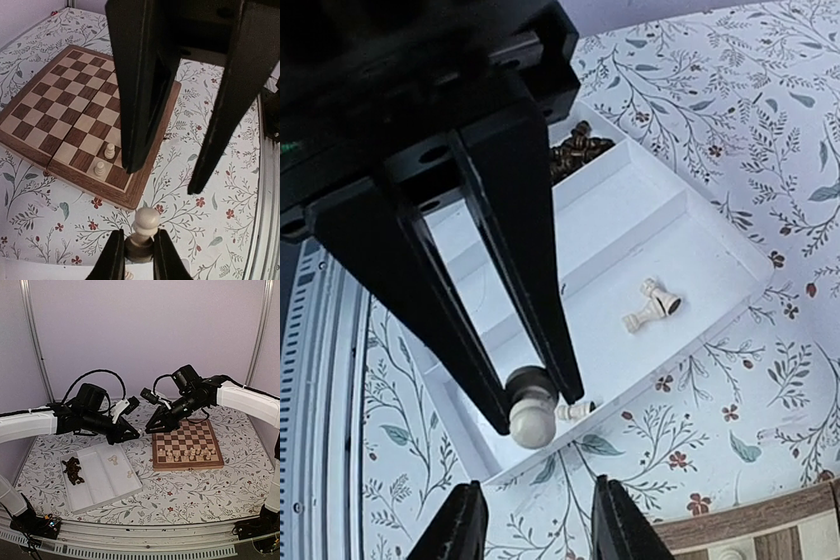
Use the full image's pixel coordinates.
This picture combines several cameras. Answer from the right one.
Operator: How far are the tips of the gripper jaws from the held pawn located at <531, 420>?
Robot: approx 20 millimeters
